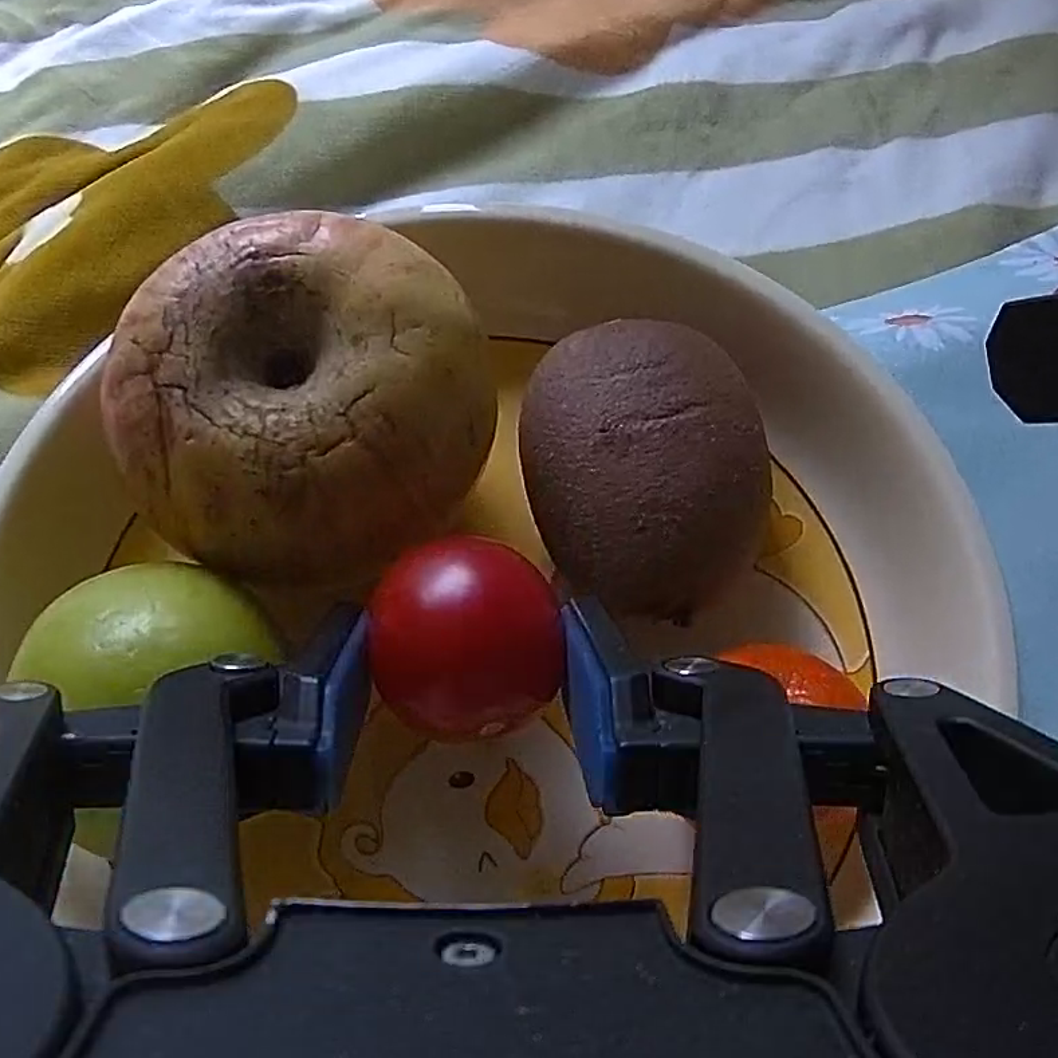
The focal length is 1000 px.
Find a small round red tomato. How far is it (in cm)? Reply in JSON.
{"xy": [465, 634], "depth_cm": 13.7}
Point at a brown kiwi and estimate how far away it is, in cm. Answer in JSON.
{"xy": [647, 484], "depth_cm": 17.9}
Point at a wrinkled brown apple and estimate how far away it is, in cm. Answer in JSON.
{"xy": [298, 397], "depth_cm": 16.5}
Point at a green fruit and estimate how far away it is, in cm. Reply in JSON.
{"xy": [144, 638], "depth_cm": 14.7}
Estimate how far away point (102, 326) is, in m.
0.48
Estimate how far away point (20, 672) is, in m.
0.15
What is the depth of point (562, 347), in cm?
20.1
